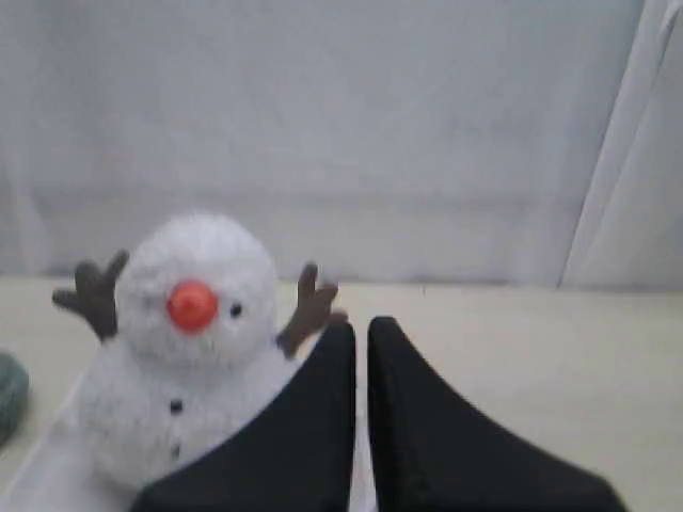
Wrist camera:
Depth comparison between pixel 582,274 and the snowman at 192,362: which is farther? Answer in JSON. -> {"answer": "pixel 582,274"}
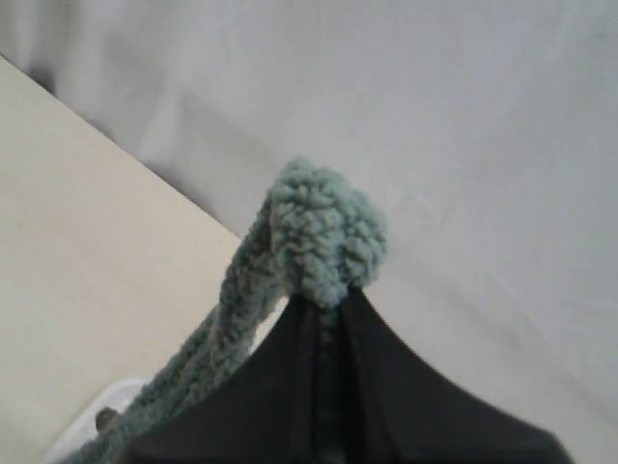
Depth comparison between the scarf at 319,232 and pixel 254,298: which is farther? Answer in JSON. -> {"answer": "pixel 254,298"}
